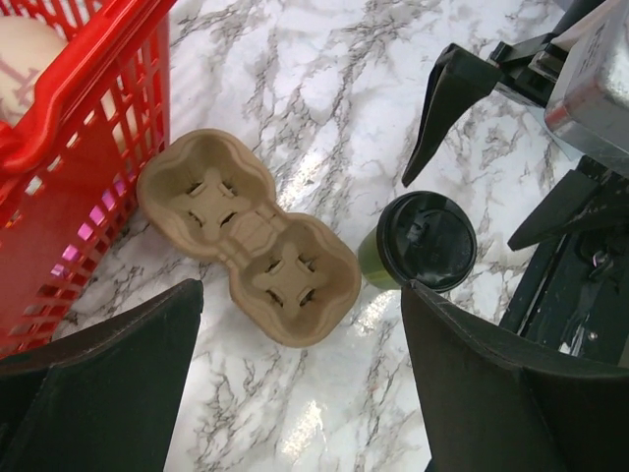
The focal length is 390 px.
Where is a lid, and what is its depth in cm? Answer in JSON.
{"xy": [427, 238], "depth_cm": 32.0}
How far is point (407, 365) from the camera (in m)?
0.413
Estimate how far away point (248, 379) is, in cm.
37.4
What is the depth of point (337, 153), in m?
0.449
